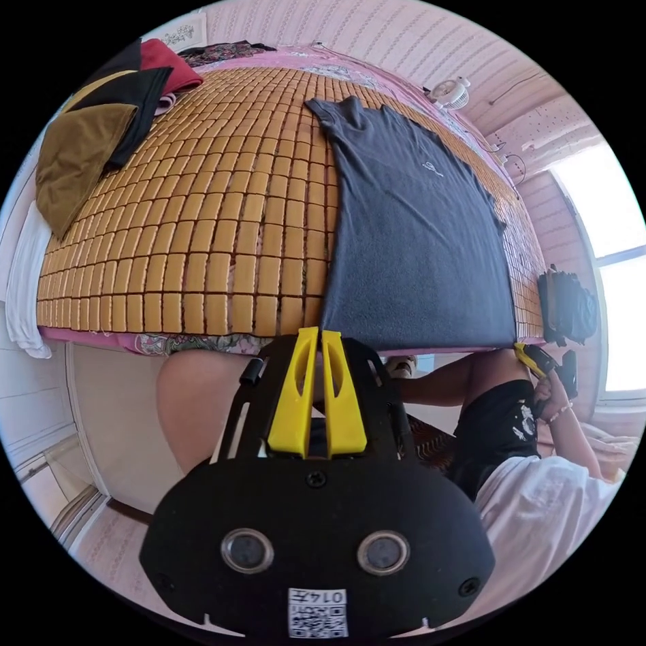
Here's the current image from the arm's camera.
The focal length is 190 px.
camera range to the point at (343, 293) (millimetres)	186
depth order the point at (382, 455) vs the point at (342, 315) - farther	point at (342, 315)
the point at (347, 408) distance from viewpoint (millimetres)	72
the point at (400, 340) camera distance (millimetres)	205
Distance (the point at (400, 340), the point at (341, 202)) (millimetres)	173
